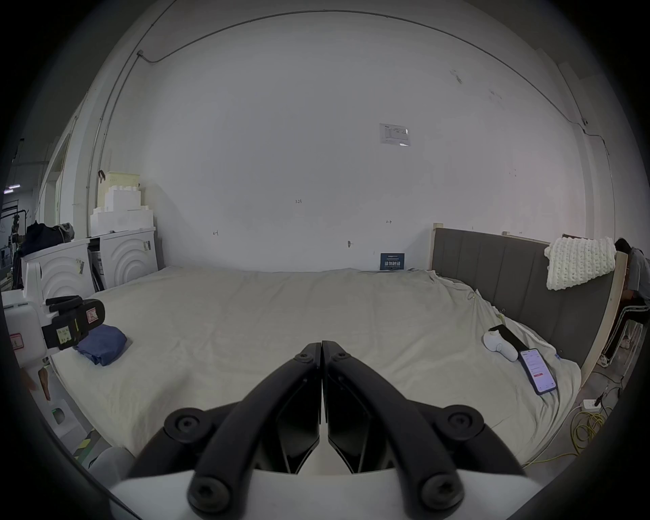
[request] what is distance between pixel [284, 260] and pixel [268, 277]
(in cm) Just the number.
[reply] 24.3
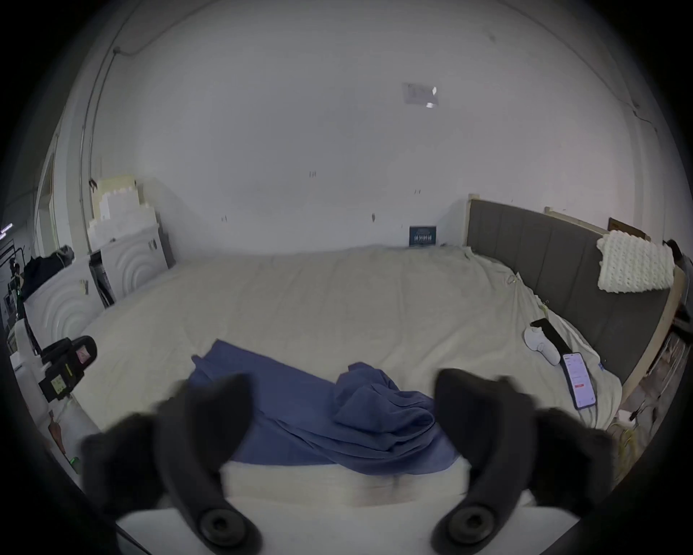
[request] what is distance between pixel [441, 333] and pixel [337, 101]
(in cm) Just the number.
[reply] 126.0
